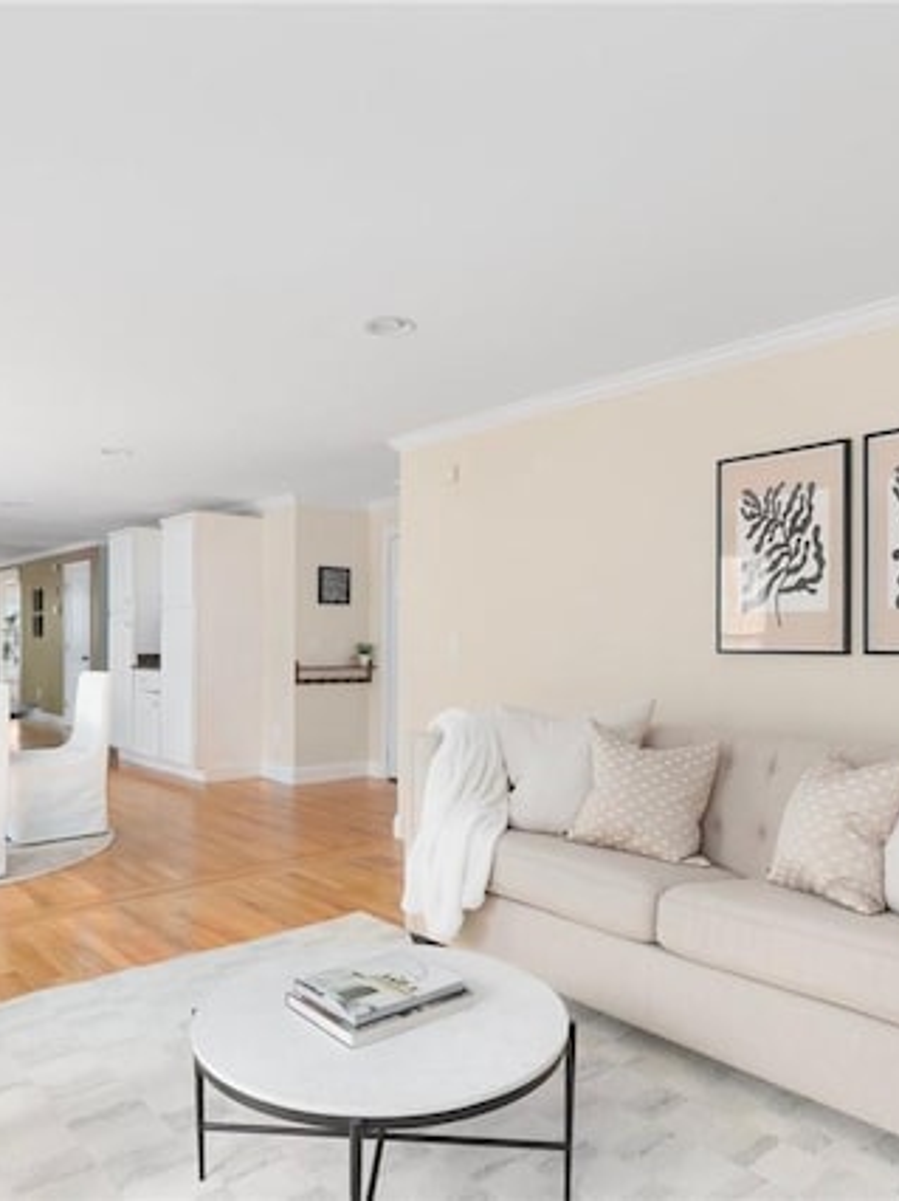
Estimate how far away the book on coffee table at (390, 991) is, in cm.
206.1
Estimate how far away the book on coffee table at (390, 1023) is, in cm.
197.1
